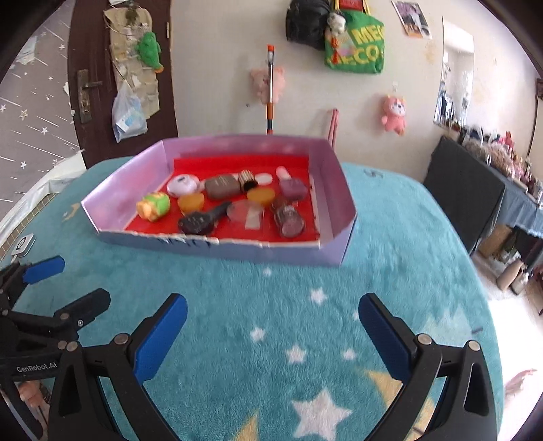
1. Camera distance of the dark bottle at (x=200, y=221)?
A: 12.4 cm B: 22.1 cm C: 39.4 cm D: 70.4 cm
B
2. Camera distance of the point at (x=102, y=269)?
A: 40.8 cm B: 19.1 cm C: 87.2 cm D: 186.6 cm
B
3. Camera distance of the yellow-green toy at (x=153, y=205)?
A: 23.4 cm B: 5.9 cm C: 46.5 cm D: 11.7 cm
A
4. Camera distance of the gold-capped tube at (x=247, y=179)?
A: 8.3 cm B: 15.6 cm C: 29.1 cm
C
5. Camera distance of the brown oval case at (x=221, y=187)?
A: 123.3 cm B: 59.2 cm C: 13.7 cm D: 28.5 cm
D
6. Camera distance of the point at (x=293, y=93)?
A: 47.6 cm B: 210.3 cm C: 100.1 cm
C
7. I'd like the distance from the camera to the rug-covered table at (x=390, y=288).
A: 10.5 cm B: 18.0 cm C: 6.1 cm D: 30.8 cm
B
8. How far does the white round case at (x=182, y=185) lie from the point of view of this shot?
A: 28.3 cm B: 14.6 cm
A
